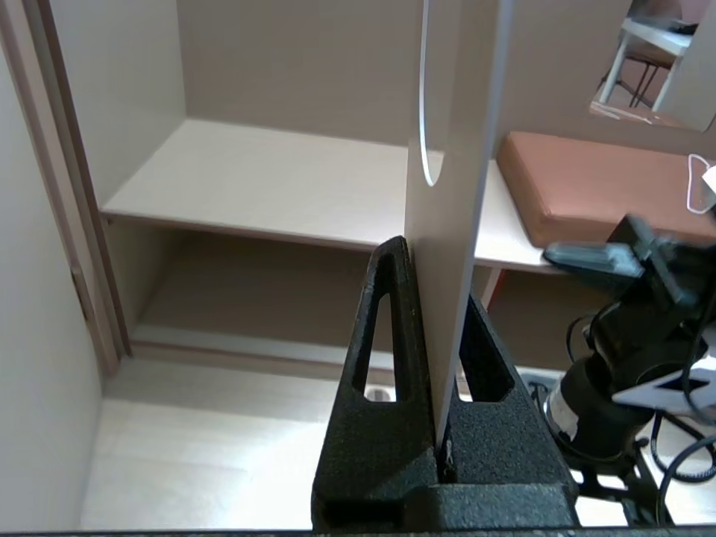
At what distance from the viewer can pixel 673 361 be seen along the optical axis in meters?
0.38

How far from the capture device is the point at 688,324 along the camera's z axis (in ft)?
1.17

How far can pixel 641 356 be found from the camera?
38.2cm

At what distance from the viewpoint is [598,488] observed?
470 mm

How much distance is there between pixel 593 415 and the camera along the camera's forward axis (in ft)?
1.45

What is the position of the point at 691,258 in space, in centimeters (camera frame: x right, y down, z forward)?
(24.8, -0.8, 35.5)

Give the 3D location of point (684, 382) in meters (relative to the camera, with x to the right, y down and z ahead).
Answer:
(0.267, 0.093, 0.390)

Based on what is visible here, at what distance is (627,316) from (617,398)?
8.0 centimetres

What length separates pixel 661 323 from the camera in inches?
14.03

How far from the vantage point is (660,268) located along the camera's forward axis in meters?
0.35

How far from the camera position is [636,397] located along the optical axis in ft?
1.34
